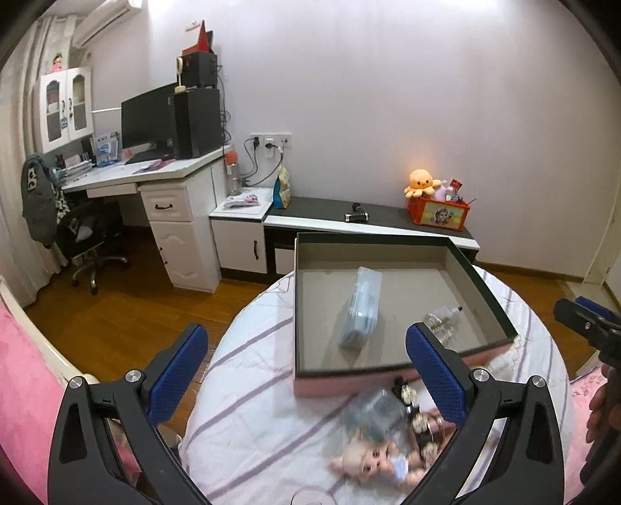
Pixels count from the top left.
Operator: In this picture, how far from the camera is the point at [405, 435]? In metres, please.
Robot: About 0.161 metres
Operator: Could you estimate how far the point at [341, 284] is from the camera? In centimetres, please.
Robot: About 35.4 centimetres
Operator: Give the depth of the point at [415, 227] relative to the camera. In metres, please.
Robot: About 1.147 metres
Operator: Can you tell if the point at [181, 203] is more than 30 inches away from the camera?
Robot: Yes
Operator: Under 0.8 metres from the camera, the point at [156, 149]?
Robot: No
